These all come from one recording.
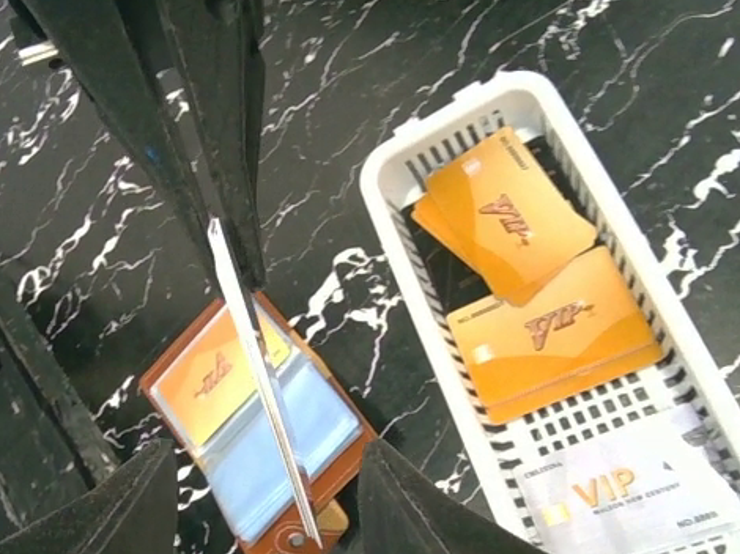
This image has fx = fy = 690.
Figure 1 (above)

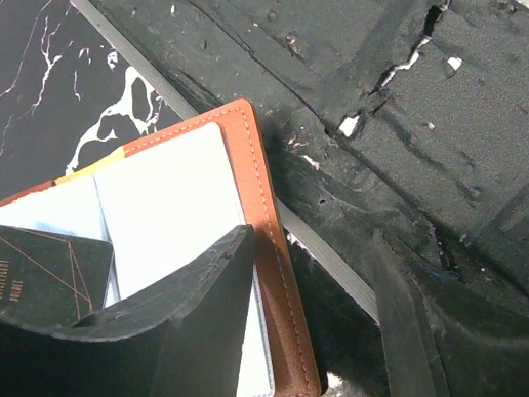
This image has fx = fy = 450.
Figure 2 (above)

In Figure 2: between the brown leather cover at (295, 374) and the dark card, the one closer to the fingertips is the brown leather cover.
